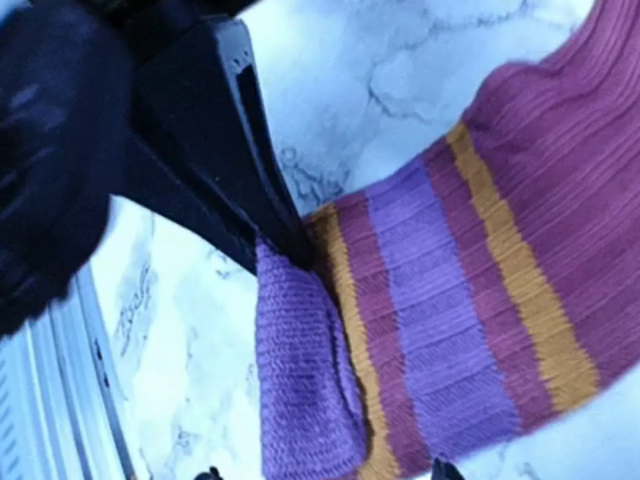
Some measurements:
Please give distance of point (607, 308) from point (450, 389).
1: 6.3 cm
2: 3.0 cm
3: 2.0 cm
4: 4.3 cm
4
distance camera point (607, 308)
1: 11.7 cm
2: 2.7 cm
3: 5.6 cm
1
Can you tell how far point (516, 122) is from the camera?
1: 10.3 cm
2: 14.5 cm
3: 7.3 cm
2
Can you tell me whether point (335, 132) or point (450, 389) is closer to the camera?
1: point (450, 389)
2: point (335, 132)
1
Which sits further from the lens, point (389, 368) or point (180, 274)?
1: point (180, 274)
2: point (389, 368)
1
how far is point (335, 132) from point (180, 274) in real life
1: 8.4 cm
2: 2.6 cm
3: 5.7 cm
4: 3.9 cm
1
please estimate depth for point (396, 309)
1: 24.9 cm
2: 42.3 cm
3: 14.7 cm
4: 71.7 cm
3
